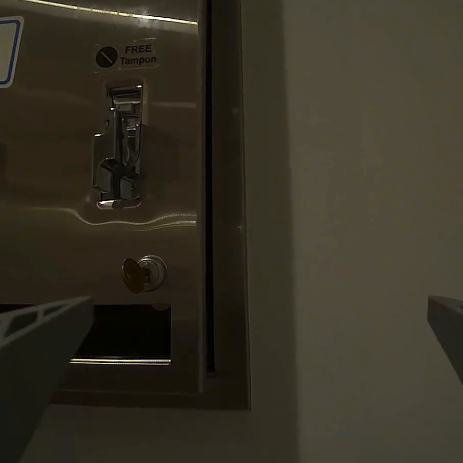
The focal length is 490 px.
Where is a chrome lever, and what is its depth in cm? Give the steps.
Position in the image: (118, 149)
Edge pixels: (116, 208), (118, 87)
Size in pixels = sqrt((118 - 116)^2 + (208 - 87)^2) = 121 px
Physical size ≈ 8.4 cm
Distance = focal length * physical size / size in pixels = 490 * 8.4 / 121 = 34.0 cm
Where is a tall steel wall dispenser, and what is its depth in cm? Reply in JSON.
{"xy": [41, 145], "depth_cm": 33.5}
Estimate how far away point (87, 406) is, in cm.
34.0
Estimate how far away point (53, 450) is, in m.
0.33
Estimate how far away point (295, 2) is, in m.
0.40
